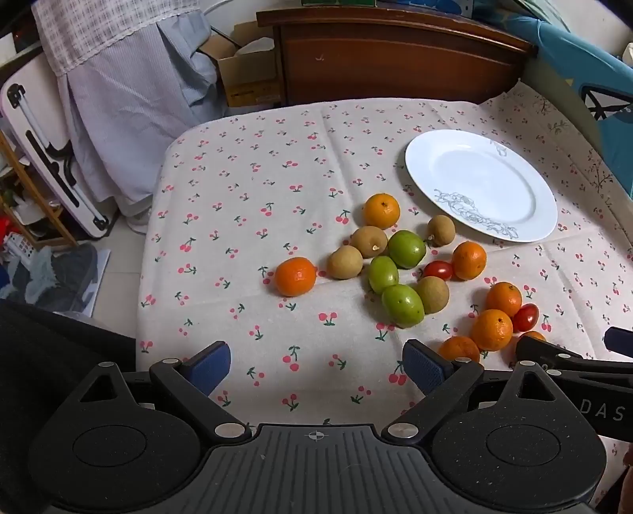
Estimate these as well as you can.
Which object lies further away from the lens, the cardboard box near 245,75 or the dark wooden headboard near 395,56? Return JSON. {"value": "cardboard box"}
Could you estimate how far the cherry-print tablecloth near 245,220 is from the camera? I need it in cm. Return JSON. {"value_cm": 28.6}
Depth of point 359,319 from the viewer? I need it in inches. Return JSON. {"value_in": 8.8}
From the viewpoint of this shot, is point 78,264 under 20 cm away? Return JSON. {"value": false}
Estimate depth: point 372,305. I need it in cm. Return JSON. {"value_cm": 23.0}
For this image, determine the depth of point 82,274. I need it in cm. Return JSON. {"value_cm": 58.9}
